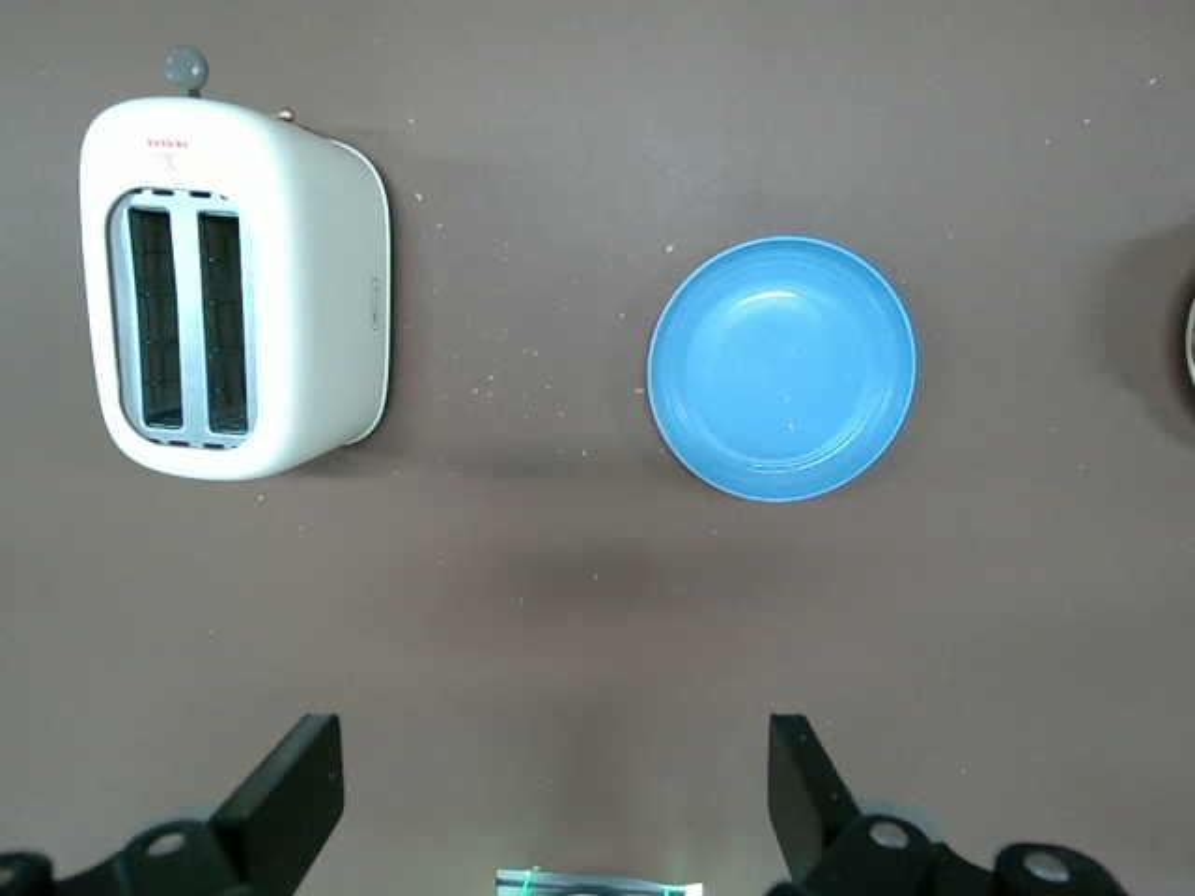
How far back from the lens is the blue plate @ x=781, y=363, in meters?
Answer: 0.556 m
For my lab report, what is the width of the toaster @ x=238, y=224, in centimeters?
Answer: 19.0 cm
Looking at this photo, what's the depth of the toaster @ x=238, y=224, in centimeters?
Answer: 44.0 cm
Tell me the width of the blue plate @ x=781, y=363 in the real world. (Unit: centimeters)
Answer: 19.7 cm
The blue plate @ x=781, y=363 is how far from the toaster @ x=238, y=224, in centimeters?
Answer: 38.5 cm
